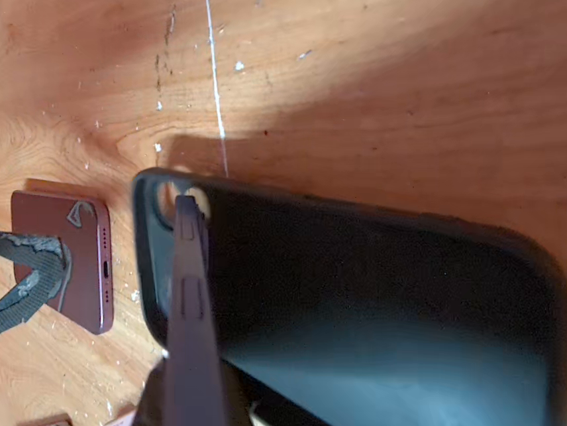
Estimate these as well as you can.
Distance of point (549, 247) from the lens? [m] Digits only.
0.110

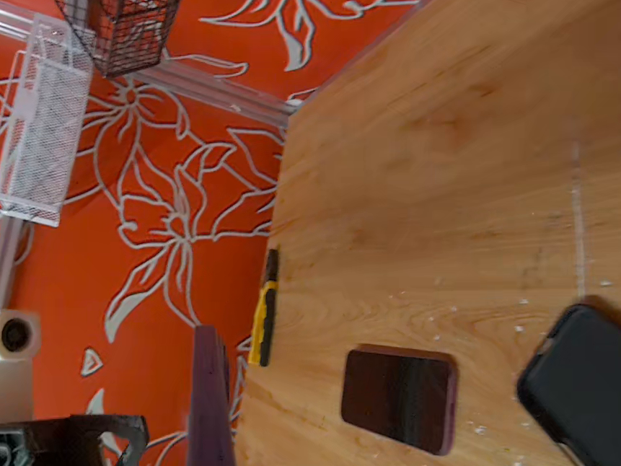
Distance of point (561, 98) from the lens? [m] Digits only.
0.400

